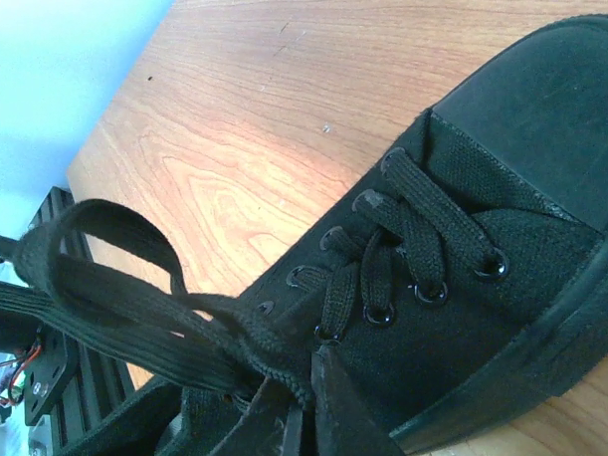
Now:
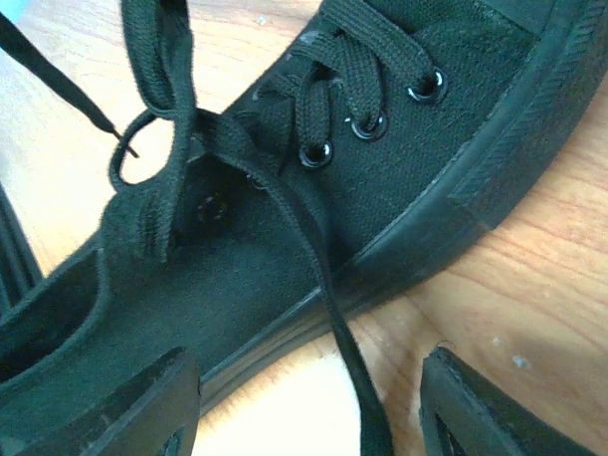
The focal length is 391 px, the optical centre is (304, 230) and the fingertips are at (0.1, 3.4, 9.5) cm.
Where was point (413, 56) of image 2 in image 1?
[474, 238]
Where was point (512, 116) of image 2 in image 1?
[576, 308]
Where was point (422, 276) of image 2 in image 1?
[486, 428]
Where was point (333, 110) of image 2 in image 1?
[397, 277]
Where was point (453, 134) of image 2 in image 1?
[515, 314]
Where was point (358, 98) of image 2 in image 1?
[421, 268]
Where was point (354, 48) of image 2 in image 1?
[417, 220]
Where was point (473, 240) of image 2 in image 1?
[537, 402]
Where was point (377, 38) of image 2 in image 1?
[439, 217]
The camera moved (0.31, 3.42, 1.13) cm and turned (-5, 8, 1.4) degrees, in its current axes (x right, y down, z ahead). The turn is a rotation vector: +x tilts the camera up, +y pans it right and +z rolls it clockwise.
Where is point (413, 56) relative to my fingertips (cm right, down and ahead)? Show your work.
Match in image 1: (474, 238)
Lens distortion: small
Without the rotation = (474, 238) rotated by (5, -8, -1.4) degrees = (412, 201)
Disparity in y = 201 - 56 = 145 px
Pixels from centre = 201 - 230 = -29 px
Depth = (focal length × move down - pixels from centre × move ahead) / disparity = (391 × 3.42 - (-29) × 1.13) / 145 = (1337.22 - (-32.77)) / 145 = 1369.99 / 145 = 9.4 cm
Right of the camera = (x - centre x) × depth / focal length = (413 - 304) × 9.4 / 391 = 2.6 cm
Down from the camera = (y - centre y) × depth / focal length = (56 - 230) × 9.4 / 391 = -4.2 cm
Offset = (right, down, depth) - fingertips = (2.6, -4.2, 9.4) - (0.1, 3.4, 9.5) = (2.5, -7.6, -0.1) cm
Between the fingers? no
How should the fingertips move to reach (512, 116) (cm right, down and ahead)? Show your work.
Match in image 1: (576, 308)
Lens distortion: small
Without the rotation = (576, 308) rotated by (5, -8, -1.4) degrees = (500, 263)
Disparity in y = 263 - 116 = 147 px
Pixels from centre = 263 - 230 = 33 px
Depth = (focal length × move down - pixels from centre × move ahead) / disparity = (391 × 3.42 - 33 × 1.13) / 147 = (1337.22 - 37.29) / 147 = 1299.93 / 147 = 8.8 cm
Right of the camera = (x - centre x) × depth / focal length = (512 - 304) × 8.8 / 391 = 4.7 cm
Down from the camera = (y - centre y) × depth / focal length = (116 - 230) × 8.8 / 391 = -2.6 cm
Offset = (right, down, depth) - fingertips = (4.7, -2.6, 8.8) - (0.1, 3.4, 9.5) = (4.6, -6.0, -0.7) cm
Between the fingers? no
